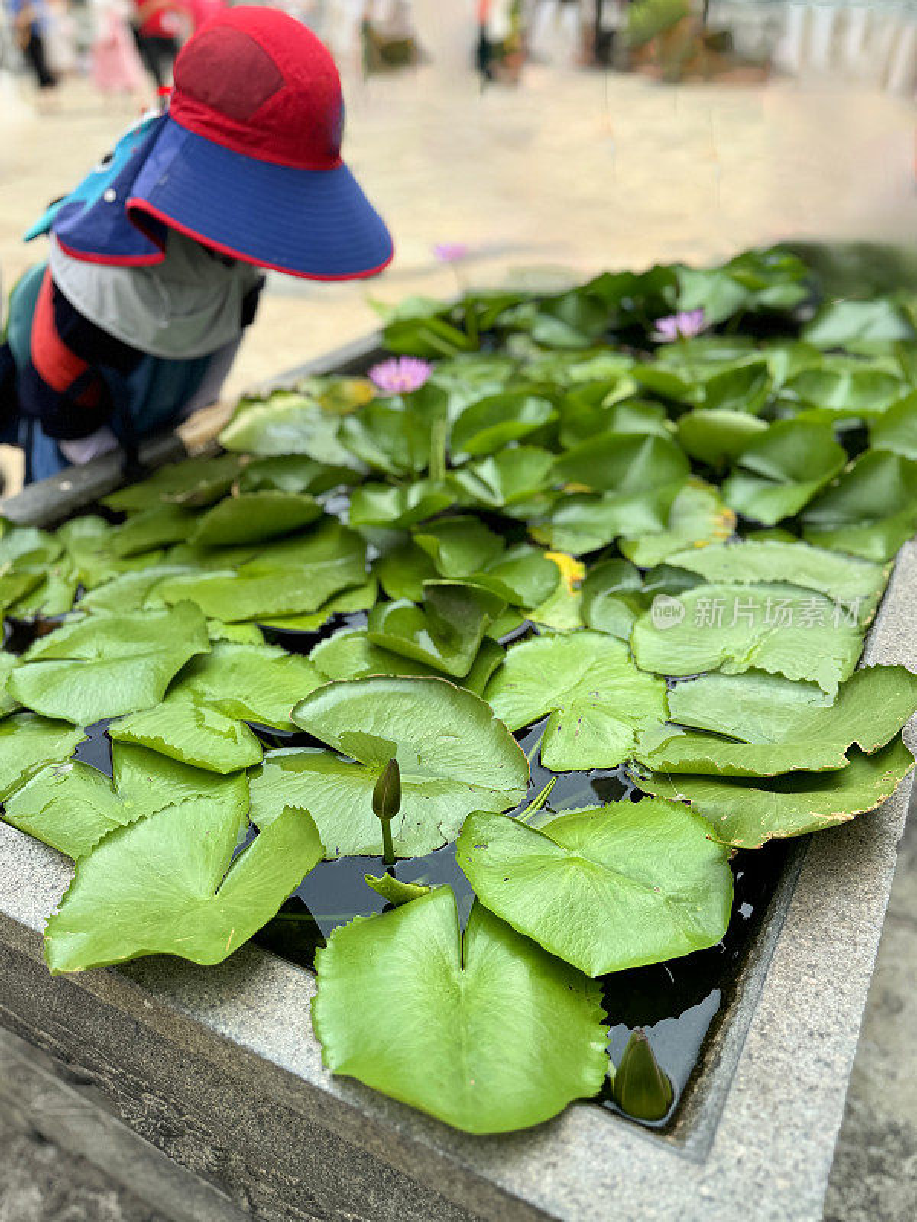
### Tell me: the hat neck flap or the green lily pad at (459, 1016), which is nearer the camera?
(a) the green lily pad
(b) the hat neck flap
a

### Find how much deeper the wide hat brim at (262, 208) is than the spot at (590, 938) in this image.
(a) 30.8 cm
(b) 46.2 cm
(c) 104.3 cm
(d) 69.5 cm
a

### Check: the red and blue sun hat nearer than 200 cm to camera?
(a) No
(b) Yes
b

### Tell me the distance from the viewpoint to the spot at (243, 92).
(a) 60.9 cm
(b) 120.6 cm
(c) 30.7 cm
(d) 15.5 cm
b

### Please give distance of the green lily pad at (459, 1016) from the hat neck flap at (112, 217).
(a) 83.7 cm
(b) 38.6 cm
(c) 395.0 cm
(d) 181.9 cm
a

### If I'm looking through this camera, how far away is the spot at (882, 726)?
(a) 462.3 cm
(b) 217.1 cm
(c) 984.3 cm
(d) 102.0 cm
d

